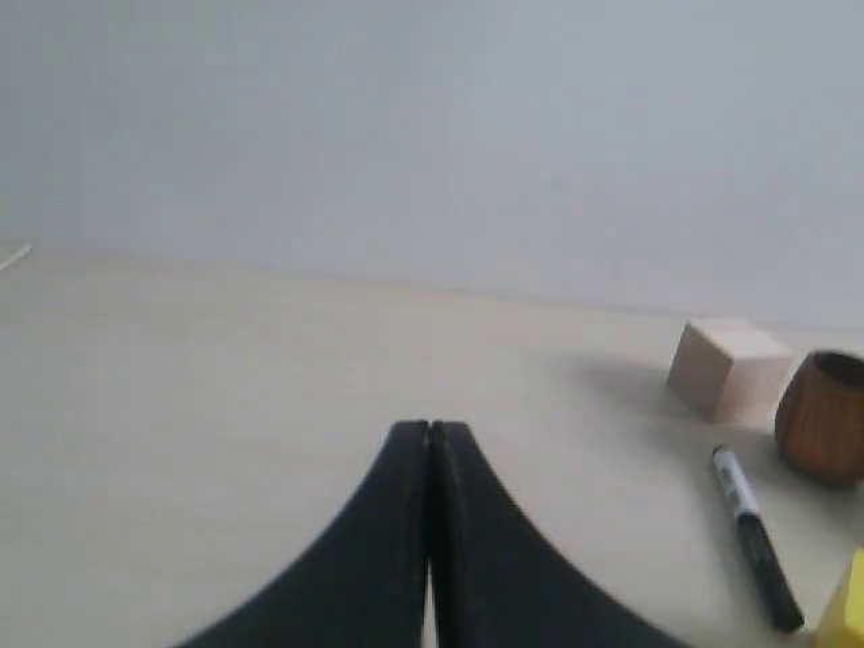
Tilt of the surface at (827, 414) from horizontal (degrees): 82
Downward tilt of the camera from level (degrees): 28
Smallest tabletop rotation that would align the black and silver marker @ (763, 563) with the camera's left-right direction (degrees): 84
